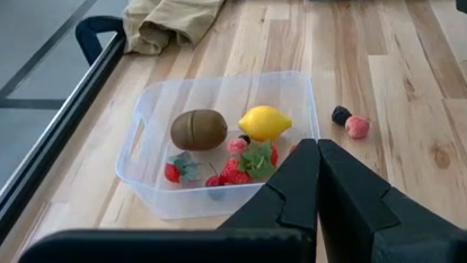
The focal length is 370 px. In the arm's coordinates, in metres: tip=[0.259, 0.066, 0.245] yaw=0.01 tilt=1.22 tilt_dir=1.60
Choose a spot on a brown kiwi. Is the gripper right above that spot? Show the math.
Brown kiwi: at (199, 128)
Spot straight below the gripper: below the picture
Offset right in the picture ≈ -0.131 m
Offset up in the picture ≈ 0.229 m
Picture right, in the arm's axes = (cos(yaw), sin(yaw)) = (cos(0.01), sin(0.01)) = (1.000, 0.010)
Picture up, in the arm's axes = (-sin(yaw), cos(yaw)) = (-0.010, 1.000)
Move = offset right · picture right + offset up · picture up = -0.131 · (1.000, 0.010) + 0.229 · (-0.010, 1.000) = (-0.133, 0.228) m
New position = tip + move = (0.259, 0.066) + (-0.133, 0.228) = (0.126, 0.294) m
Length of the move = √((-0.133)² + 0.228²) = 0.264 m
Lined up (within 0.02 m)? 0.264 ≥ 0.02, so no
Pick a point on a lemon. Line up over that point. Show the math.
Lemon: at (263, 123)
Spot straight below the gripper: below the picture
Offset right in the picture ≈ -0.057 m
Offset up in the picture ≈ 0.234 m
Picture right, in the arm's axes = (cos(yaw), sin(yaw)) = (cos(0.01), sin(0.01)) = (1.000, 0.010)
Picture up, in the arm's axes = (-sin(yaw), cos(yaw)) = (-0.010, 1.000)
Move = offset right · picture right + offset up · picture up = -0.057 · (1.000, 0.010) + 0.234 · (-0.010, 1.000) = (-0.059, 0.233) m
New position = tip + move = (0.259, 0.066) + (-0.059, 0.233) = (0.200, 0.299) m
Length of the move = √((-0.059)² + 0.233²) = 0.240 m
Lined up before moving (within 0.02 m)? 0.240 ≥ 0.02, so no
